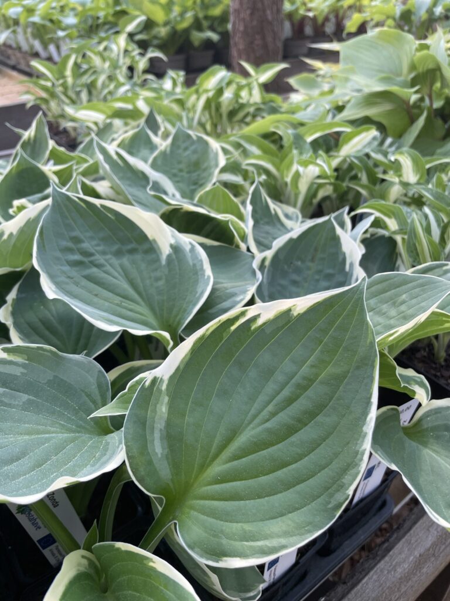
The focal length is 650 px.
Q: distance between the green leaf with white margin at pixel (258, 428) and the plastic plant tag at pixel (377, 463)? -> 164 mm
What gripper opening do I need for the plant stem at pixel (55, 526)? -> 9 mm
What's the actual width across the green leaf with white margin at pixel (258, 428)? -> 115 mm
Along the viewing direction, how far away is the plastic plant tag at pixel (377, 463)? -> 460 mm
